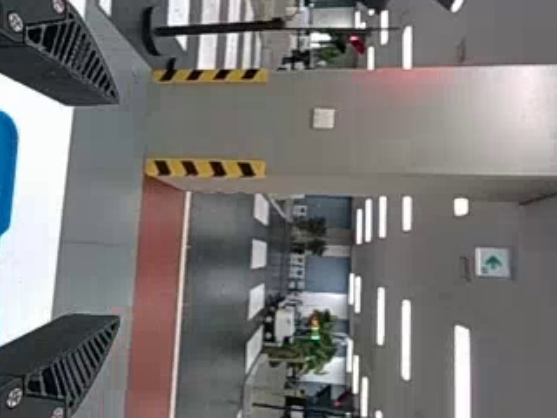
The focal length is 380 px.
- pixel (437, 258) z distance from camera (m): 4.26
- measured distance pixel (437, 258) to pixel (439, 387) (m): 1.32
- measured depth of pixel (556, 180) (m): 2.19
